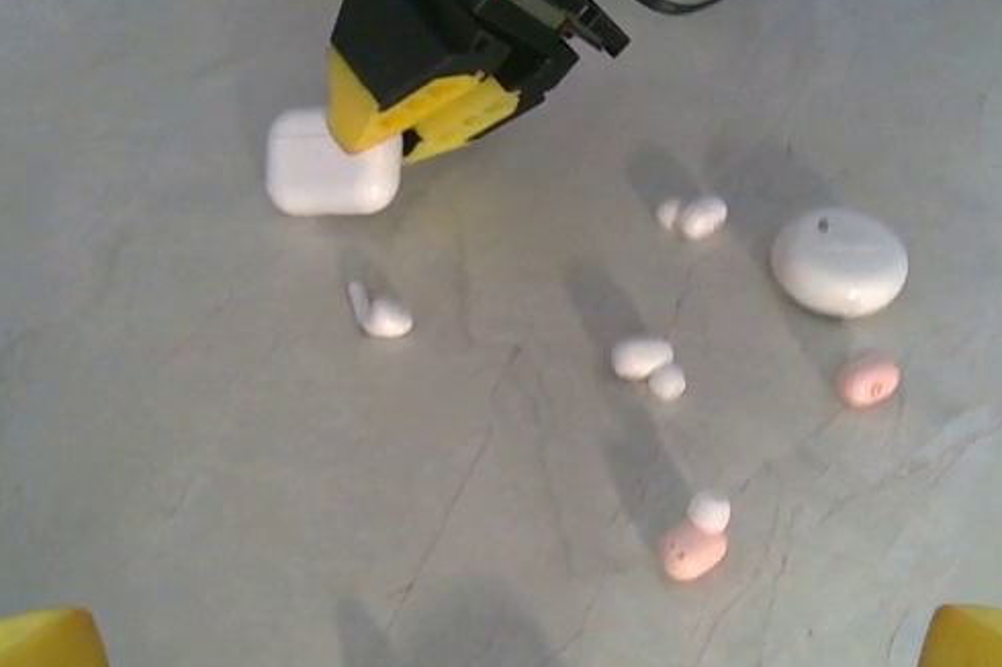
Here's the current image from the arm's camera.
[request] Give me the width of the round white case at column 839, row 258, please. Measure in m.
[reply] 0.048 m
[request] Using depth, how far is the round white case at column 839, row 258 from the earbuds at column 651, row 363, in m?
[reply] 0.084 m
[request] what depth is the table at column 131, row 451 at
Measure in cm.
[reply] 26.5 cm
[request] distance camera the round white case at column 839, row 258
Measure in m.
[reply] 0.294 m
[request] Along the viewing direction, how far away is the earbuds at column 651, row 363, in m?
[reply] 0.275 m
